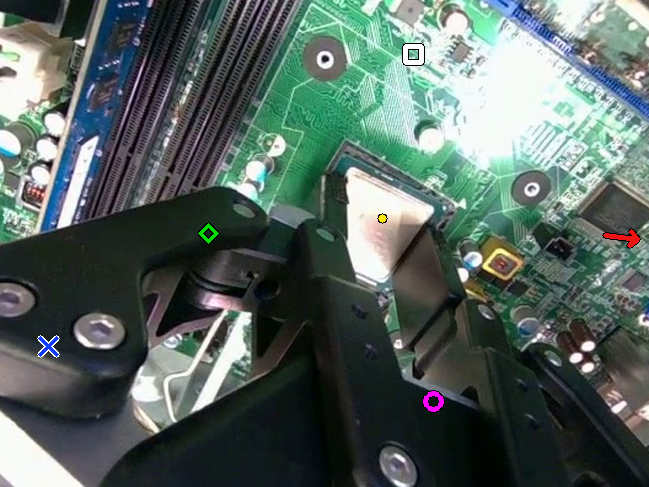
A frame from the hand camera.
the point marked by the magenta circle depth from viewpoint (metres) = 0.09
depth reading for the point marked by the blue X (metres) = 0.06
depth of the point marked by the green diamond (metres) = 0.10
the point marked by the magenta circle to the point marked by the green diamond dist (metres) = 0.05
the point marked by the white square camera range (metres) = 0.14
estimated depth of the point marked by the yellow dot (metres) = 0.15
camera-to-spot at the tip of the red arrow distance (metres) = 0.16
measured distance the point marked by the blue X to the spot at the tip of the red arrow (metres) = 0.17
